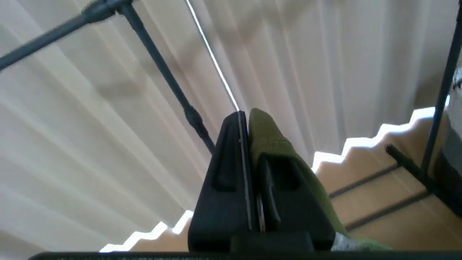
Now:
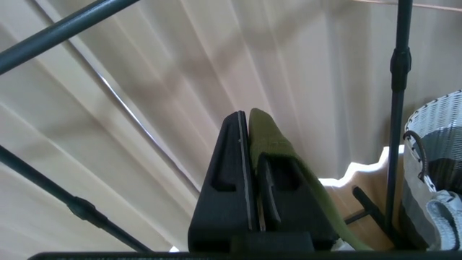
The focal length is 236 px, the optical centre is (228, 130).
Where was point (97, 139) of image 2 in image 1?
[185, 73]
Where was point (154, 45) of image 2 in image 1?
out of view
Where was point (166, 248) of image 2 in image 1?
hidden
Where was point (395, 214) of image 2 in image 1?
[430, 164]
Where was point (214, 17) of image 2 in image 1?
out of view
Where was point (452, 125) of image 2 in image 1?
out of view
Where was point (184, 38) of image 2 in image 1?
out of view
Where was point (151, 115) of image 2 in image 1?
[235, 52]
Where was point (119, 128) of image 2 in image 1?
[203, 65]
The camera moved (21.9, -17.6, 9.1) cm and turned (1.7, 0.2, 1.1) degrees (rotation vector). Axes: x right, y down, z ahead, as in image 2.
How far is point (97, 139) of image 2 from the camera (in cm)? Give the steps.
Same point in image 1: (185, 73)
Lens distortion: small
With the camera's turn undone = (185, 73) rotated by (-1.7, -0.2, -1.1) degrees = (183, 81)
Parallax in x = 183 − 97 = 86 px
Pixels from centre = 183 − 228 = -45 px
Depth = (focal length × move right − pixels from centre × move ahead) ÷ parallax = (236 × 21.9 − (-45) × 9.1) ÷ 86 = (5168.4 − (-409.5)) ÷ 86 = 5577.9 ÷ 86 = 64.9 cm
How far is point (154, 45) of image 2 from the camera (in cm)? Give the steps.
Same point in image 1: out of view, so can't triangulate
Depth ≈ 54.0 cm
